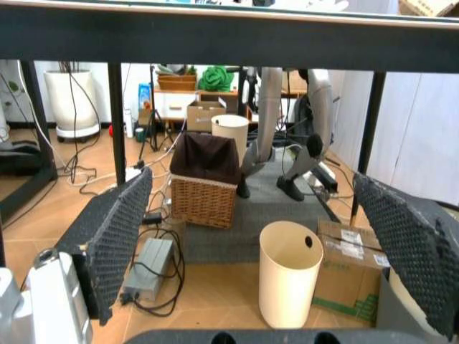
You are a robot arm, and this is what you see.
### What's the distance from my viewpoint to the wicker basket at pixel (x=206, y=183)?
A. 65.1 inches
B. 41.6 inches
B

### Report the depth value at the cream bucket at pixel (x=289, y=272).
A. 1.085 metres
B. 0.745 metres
B

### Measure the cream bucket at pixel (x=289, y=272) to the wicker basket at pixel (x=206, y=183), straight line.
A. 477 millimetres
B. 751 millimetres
A

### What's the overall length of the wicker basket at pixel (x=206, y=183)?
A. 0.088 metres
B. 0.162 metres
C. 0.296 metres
C

